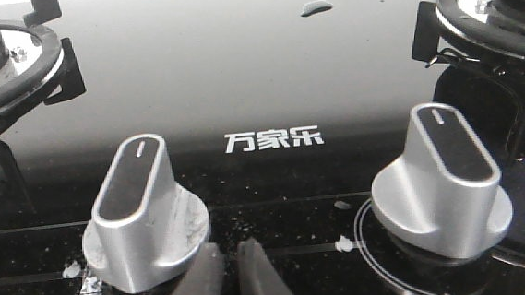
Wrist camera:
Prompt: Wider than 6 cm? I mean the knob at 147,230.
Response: no

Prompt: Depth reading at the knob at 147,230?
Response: about 13.7 cm

